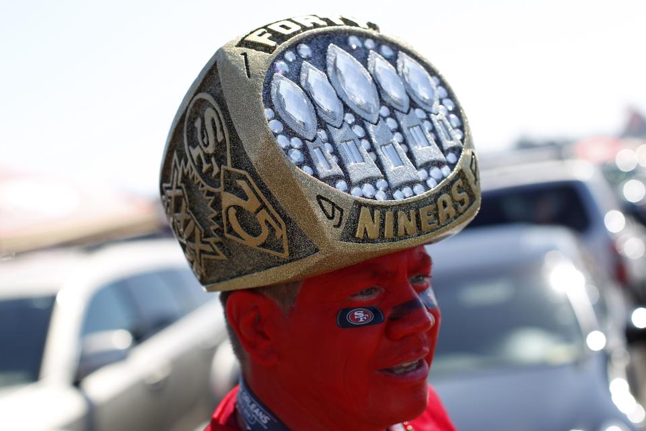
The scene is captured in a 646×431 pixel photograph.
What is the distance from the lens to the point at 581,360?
148 inches

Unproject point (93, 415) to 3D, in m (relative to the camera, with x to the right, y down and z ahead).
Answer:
(-1.25, 1.09, 4.07)

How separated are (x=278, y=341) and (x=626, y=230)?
5727 mm

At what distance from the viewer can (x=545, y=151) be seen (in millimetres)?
13688

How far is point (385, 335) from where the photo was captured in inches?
60.9

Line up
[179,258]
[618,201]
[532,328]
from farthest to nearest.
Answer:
[618,201] > [179,258] > [532,328]

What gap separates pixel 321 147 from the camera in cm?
139

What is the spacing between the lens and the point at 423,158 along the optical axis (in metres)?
1.50

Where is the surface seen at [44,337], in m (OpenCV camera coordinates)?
(-1.57, 0.69, 4.21)

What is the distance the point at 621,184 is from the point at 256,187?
47.6 feet

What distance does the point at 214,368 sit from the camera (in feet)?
16.7

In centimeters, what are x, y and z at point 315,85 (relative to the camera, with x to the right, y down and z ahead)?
(-1, -25, 144)

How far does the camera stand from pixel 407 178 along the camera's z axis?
4.77 ft

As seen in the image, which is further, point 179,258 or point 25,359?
point 179,258

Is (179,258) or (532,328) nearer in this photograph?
(532,328)

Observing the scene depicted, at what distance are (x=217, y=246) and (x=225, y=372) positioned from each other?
3.30m

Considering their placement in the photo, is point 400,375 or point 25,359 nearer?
point 400,375

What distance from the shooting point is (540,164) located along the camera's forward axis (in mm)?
7773

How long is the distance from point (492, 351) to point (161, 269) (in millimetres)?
2860

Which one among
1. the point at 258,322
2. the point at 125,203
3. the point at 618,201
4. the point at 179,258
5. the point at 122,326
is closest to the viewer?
the point at 258,322

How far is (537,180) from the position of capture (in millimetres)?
6664

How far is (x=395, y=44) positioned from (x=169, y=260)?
4.77 m

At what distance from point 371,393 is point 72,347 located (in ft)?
10.2
